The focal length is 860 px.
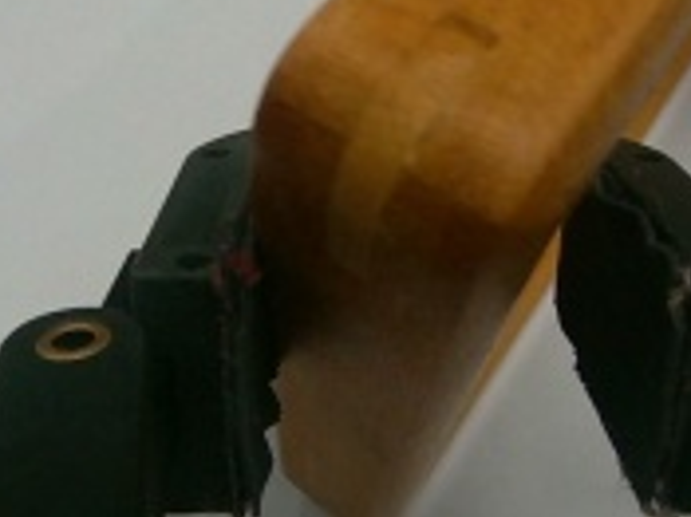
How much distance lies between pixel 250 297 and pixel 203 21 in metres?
0.185

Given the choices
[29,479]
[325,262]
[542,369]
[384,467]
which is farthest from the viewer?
[542,369]

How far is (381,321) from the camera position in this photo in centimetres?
8.2

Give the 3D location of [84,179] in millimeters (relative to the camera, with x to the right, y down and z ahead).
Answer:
(-68, -21, 222)

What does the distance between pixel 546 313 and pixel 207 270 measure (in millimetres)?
119

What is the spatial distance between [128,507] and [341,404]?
0.151ft

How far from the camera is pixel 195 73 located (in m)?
0.237

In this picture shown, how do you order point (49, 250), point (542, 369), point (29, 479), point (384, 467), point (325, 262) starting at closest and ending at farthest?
point (29, 479)
point (325, 262)
point (384, 467)
point (542, 369)
point (49, 250)

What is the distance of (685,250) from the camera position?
0.074 meters

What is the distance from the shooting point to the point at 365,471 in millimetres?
118

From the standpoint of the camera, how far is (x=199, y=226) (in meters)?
0.082

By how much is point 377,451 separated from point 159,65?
0.546 feet

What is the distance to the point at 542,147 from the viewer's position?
0.209 feet

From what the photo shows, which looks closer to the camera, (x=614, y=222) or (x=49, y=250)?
(x=614, y=222)

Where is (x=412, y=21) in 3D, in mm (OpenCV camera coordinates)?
(5, -19, 69)

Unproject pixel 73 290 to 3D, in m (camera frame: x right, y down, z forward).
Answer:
(-0.064, 0.007, 0.203)

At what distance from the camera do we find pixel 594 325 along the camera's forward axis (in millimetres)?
89

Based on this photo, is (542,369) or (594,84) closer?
(594,84)

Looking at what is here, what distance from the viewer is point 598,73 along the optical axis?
6.6 centimetres

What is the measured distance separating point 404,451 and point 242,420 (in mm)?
30

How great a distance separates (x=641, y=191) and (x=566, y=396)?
9.4 cm

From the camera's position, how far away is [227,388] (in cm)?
7.8

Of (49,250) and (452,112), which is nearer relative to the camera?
(452,112)
